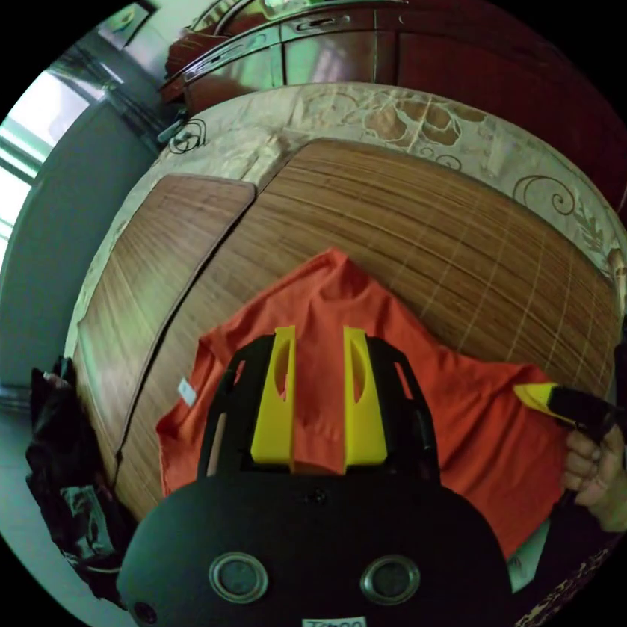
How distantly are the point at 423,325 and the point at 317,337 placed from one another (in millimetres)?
178

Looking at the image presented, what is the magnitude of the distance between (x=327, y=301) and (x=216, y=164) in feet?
2.458

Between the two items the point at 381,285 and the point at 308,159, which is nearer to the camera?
the point at 381,285

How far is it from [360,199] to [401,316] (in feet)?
0.908

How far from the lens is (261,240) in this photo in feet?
1.534

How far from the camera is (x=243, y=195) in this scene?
0.535 meters

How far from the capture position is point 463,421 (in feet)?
0.793

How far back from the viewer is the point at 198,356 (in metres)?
0.406

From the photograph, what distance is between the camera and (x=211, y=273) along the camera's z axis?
0.483 meters

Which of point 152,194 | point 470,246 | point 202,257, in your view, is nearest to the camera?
point 470,246

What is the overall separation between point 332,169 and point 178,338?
1.870 ft

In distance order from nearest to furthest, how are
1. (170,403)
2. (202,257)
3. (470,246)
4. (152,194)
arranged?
(470,246) → (170,403) → (202,257) → (152,194)

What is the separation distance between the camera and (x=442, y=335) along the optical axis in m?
0.306

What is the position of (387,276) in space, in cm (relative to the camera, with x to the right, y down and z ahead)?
(13.1, -6.7, 36.0)

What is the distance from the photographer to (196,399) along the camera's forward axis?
0.391 m

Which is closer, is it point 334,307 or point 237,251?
point 334,307

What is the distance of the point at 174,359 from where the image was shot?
0.447m

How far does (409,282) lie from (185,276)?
0.537 metres

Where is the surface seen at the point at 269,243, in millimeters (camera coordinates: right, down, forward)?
(-99, -159, 458)

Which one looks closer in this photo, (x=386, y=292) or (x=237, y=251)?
(x=386, y=292)

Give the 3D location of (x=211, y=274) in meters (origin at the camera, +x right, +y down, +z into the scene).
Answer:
(-0.249, -0.099, 0.482)

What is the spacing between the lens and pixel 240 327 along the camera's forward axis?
39.9cm

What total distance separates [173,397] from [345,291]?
1.525ft
